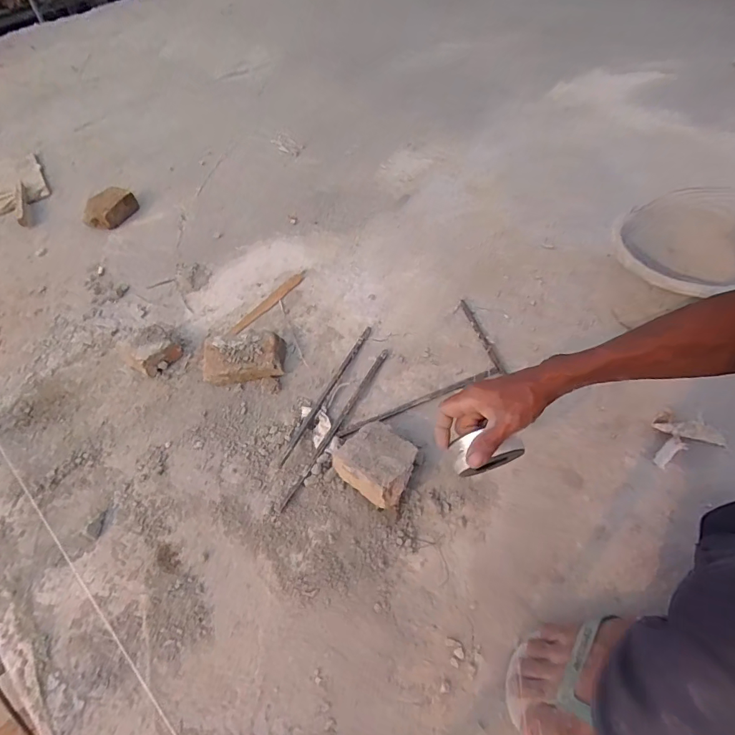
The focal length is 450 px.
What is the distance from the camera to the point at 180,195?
1.213m

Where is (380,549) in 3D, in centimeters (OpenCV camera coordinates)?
(1.8, 26.1, 64.2)

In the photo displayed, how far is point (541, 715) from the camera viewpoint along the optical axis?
0.503m

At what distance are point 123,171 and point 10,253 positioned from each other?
381 millimetres

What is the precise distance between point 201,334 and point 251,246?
0.931 ft

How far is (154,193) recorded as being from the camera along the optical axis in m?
1.228

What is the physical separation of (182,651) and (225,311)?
61.5 cm

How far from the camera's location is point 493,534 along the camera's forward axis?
0.641 m

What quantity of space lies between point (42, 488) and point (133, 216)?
29.38 inches

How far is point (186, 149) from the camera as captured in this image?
1.382 m

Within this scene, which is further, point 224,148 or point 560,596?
point 224,148

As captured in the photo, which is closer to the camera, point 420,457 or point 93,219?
point 420,457

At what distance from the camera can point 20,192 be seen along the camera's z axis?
1.229 m

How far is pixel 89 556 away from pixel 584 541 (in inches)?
28.24

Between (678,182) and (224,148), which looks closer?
(678,182)

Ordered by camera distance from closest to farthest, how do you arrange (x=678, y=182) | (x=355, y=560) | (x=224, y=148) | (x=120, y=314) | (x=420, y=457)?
(x=355, y=560), (x=420, y=457), (x=120, y=314), (x=678, y=182), (x=224, y=148)

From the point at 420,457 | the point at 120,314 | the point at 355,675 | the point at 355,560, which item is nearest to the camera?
the point at 355,675

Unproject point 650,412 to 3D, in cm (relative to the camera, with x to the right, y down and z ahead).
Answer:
(45.7, 7.3, 72.3)

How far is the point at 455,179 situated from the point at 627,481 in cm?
83.8

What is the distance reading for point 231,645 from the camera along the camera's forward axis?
0.589 meters

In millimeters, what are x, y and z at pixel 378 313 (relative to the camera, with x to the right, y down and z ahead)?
(22, -110, 910)

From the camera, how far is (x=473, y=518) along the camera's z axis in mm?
658

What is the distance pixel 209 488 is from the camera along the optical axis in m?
0.715
